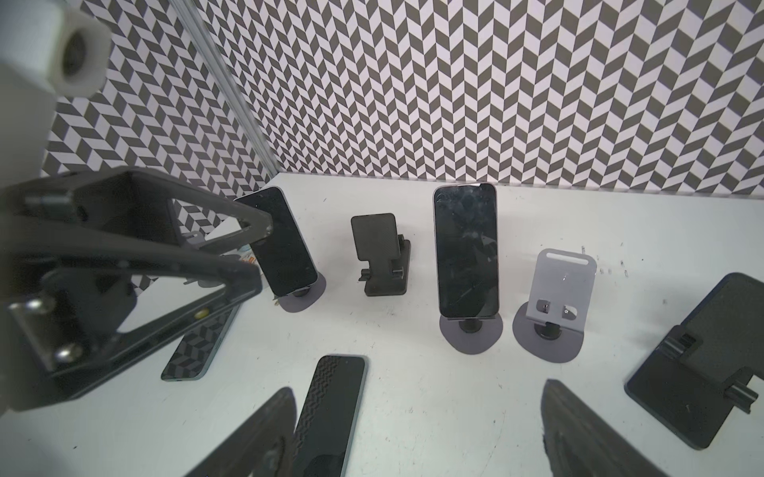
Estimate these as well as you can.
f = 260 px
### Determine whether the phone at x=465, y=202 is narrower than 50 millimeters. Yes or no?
No.

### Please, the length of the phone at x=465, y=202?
I'd say 142 millimeters.

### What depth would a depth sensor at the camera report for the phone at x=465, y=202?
Close to 290 millimeters.

